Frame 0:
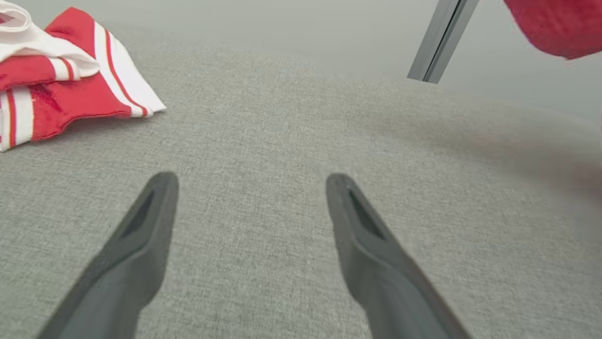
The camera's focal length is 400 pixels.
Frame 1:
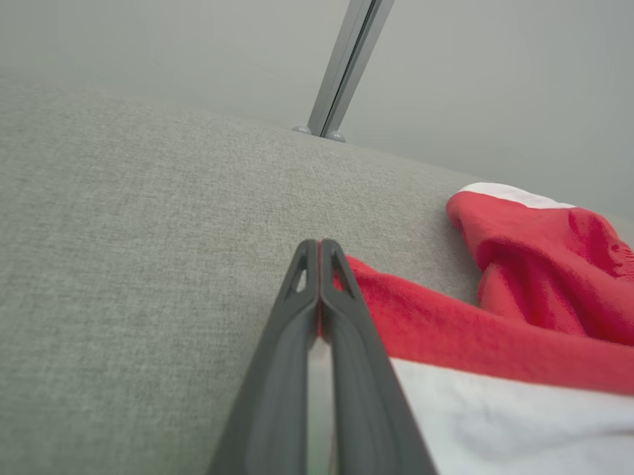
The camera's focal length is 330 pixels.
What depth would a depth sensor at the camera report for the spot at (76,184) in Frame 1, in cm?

15.2

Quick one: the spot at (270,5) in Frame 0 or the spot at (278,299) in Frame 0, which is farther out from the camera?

spot at (270,5) in Frame 0

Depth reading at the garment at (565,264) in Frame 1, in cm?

14.5

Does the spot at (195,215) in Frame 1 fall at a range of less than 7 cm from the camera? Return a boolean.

False

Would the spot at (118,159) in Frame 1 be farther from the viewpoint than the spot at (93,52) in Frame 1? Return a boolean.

False

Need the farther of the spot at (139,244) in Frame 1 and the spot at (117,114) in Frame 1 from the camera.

spot at (117,114) in Frame 1

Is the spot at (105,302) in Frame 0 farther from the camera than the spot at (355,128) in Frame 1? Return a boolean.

False

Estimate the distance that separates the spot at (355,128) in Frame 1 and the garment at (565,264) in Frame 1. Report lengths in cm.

51.5

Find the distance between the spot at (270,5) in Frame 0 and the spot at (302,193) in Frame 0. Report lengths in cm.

54.7

